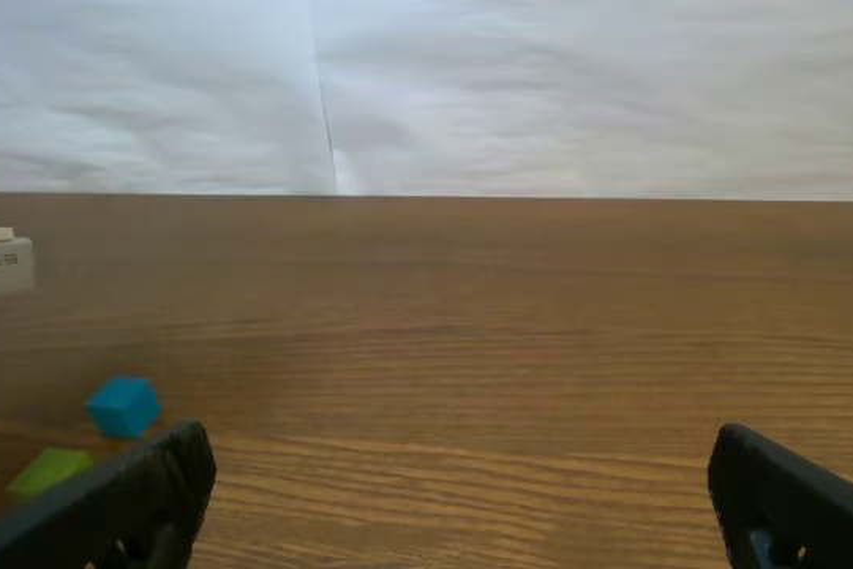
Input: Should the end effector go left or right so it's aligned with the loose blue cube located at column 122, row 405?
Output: left
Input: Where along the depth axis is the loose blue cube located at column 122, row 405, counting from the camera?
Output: 320 millimeters
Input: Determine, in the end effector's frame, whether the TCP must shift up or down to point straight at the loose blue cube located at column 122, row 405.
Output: down
